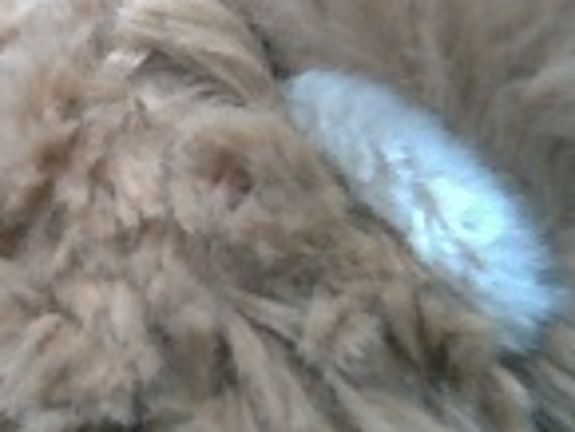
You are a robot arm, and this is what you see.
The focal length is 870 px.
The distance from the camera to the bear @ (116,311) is 5.7 cm.
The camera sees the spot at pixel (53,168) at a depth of 6.0 cm.
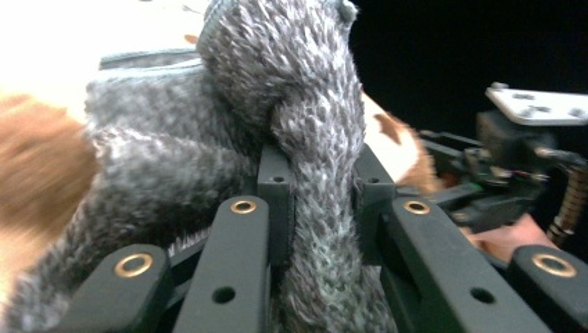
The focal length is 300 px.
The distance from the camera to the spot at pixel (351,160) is 8.9 cm.
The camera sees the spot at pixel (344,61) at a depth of 8.8 cm.
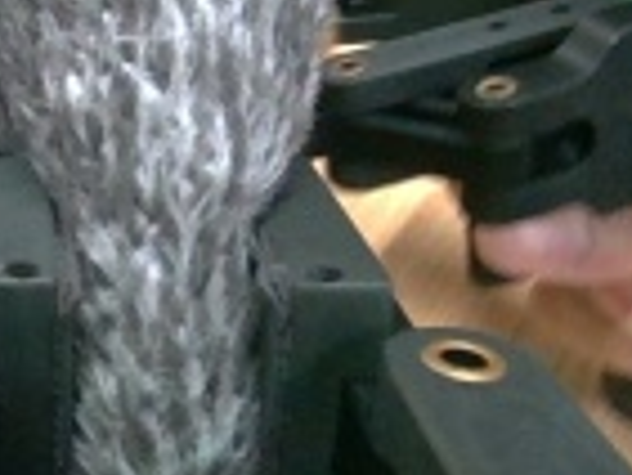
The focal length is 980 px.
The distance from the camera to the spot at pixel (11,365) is 7.8 cm.
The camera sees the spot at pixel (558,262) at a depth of 17.5 cm.
